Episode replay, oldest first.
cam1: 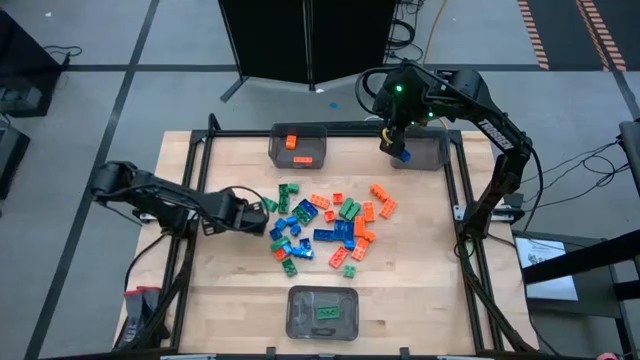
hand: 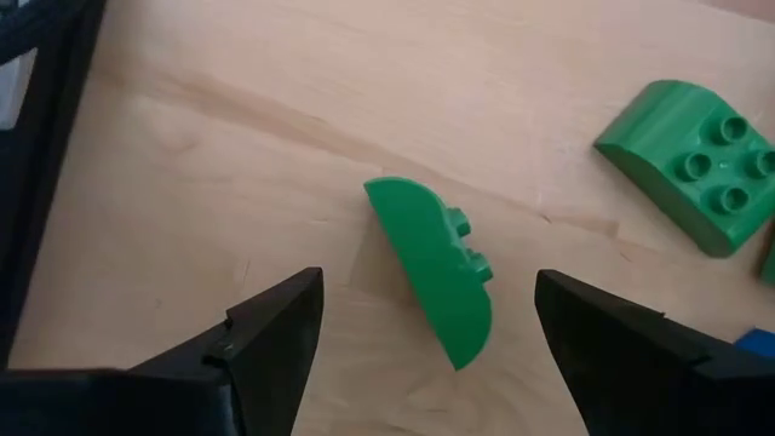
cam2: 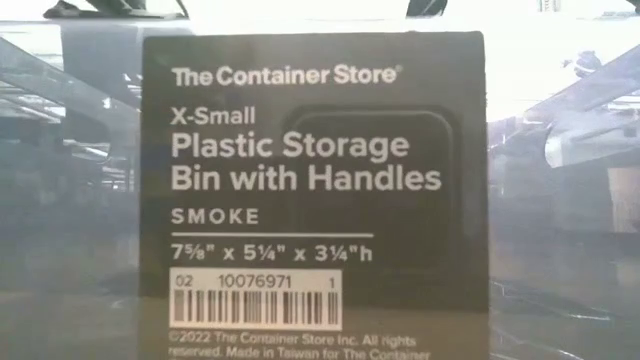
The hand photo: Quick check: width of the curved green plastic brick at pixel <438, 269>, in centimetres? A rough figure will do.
2
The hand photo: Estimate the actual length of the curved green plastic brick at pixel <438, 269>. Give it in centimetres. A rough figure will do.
6
